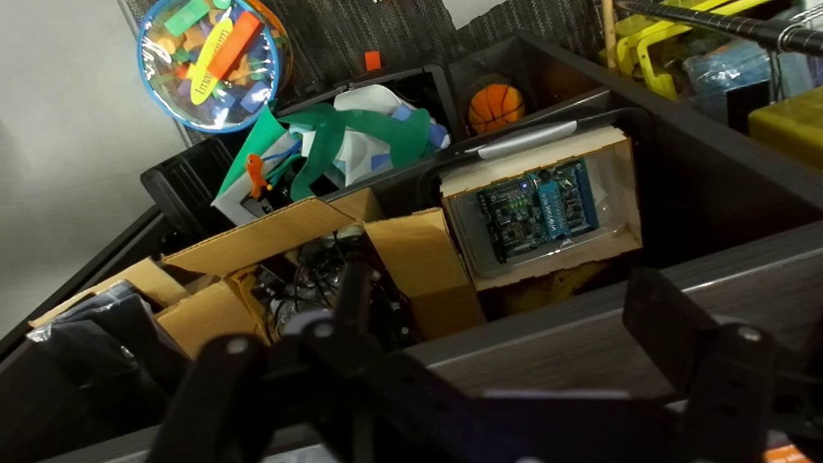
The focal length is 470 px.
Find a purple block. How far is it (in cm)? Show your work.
Position in the image: (258, 95)
Edges: (245, 108), (267, 85)
Size in pixels = sqrt((267 - 245)**2 + (108 - 85)**2) = 32 px
Physical size ~ 7.3 cm
Depth = focal length * physical size / size in pixels = 470 * 7.3 / 32 = 107.2 cm
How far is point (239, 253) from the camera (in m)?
0.54
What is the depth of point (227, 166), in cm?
109.4
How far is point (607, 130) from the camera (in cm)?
50.7
